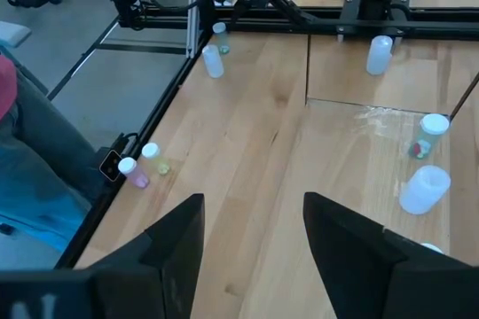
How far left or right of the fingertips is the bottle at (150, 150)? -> Left: 141 millimeters
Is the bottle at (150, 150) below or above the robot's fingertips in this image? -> Above
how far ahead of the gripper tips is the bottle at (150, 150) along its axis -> Approximately 333 millimeters
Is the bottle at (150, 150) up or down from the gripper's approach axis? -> Down
